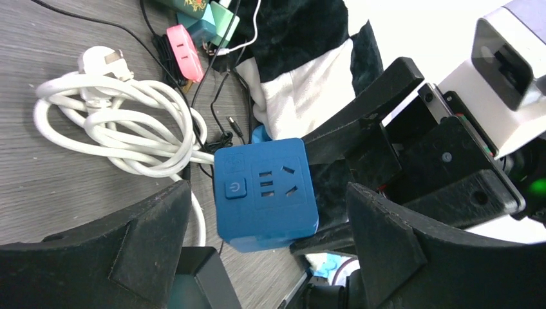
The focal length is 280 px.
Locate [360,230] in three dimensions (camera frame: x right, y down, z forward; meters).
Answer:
(0.040, 0.033, 0.126)

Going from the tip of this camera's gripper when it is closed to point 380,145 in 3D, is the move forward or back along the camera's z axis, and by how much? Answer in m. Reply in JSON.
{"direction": "forward", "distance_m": 0.059}

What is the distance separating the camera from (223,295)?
20.6cm

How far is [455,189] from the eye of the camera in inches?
5.76

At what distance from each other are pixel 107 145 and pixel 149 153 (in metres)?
0.039

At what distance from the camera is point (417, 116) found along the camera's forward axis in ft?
0.648

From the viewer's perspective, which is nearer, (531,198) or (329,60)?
(531,198)

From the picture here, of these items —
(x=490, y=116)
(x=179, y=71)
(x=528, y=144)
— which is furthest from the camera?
(x=179, y=71)

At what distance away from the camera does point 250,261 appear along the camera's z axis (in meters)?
0.366

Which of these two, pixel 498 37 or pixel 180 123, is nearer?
pixel 498 37

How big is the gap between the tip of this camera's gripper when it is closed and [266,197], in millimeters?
15

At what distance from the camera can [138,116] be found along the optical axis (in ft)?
0.633

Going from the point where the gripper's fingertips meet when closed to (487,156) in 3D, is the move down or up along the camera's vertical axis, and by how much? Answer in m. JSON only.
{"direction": "up", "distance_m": 0.018}

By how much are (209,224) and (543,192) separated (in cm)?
30.4

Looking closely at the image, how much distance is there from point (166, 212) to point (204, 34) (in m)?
0.281

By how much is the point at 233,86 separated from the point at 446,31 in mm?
492

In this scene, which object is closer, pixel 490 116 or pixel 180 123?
pixel 490 116

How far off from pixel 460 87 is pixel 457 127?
28 millimetres

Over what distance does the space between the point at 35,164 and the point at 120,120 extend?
6.7 cm

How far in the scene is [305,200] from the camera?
0.160 meters

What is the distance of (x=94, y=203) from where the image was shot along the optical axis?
214mm

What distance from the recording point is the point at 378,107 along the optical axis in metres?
0.187

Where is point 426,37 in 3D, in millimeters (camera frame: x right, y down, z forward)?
(340, -264, 609)

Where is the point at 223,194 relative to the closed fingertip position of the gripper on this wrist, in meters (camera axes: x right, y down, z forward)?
(-0.027, 0.005, 0.017)

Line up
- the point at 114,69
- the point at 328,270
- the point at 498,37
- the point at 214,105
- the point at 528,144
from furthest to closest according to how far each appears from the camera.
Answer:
the point at 328,270 > the point at 214,105 > the point at 528,144 > the point at 114,69 > the point at 498,37

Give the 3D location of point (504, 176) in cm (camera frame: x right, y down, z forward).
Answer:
(11.9, 1.0, 14.1)

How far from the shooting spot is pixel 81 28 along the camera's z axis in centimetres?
23.6
